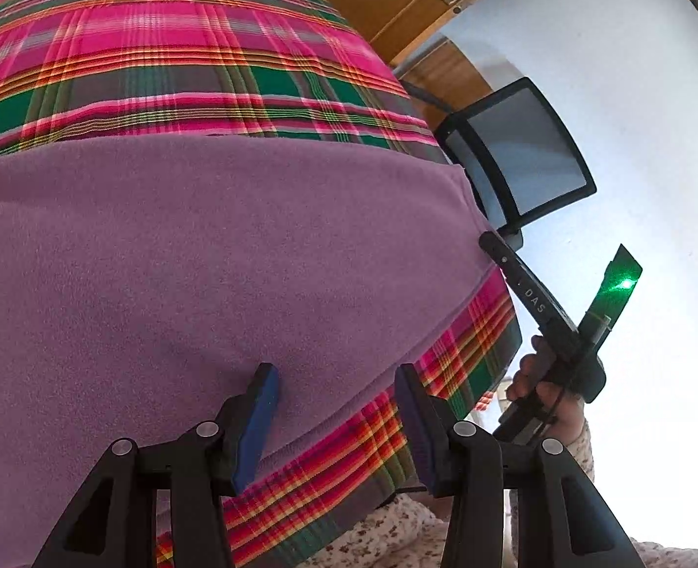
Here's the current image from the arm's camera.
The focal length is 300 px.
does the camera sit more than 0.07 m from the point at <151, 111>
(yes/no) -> Yes.
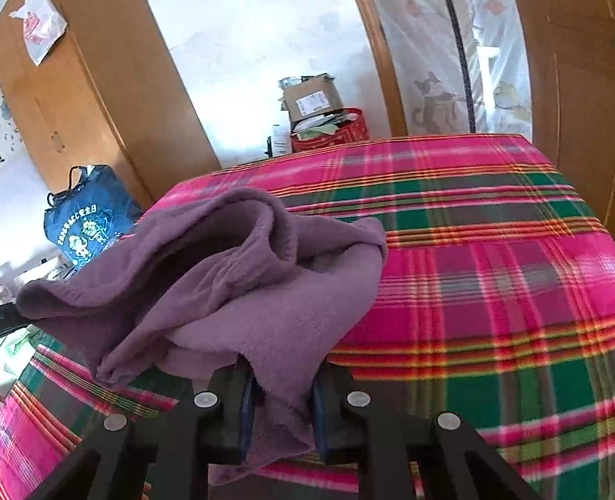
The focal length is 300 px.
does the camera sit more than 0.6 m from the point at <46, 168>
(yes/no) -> Yes.
